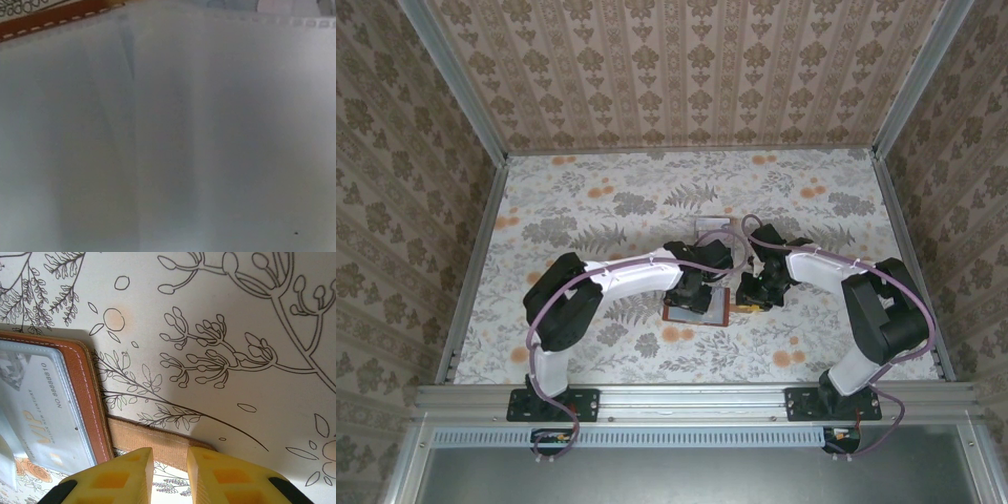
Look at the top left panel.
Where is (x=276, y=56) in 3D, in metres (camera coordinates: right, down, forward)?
(0.024, -0.015, 0.092)

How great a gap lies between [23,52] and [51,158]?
25 mm

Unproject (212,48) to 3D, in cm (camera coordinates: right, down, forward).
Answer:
(1.0, -1.7, 9.3)

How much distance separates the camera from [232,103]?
9.6cm

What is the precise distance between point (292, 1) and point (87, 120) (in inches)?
2.08

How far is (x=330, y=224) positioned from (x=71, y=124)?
2.64 inches

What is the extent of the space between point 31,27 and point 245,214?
6.6 cm

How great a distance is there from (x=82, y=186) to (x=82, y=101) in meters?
0.02

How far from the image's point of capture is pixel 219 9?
3.58 inches

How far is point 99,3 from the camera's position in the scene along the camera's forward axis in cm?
9.7

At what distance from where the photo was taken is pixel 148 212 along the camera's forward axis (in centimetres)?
10.8

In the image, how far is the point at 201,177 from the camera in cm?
10.3

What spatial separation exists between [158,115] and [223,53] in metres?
0.02

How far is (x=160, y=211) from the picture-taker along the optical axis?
107mm

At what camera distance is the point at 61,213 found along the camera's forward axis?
4.37 inches

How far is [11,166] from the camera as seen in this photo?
0.357 feet

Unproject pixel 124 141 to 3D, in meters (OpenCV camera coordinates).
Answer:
(-0.010, 0.004, 0.103)

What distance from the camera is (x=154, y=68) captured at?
0.10 meters
